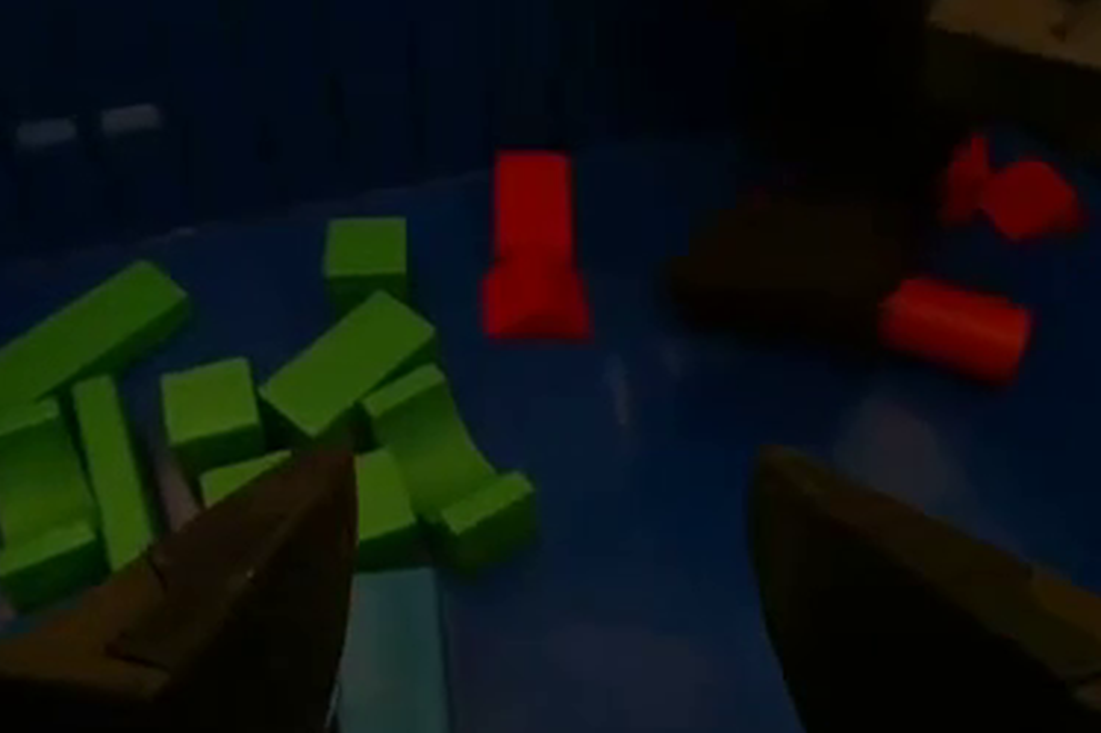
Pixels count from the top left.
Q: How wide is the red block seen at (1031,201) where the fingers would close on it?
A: I'd say 37 millimeters.
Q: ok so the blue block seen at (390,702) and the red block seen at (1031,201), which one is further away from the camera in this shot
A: The red block, I'd say.
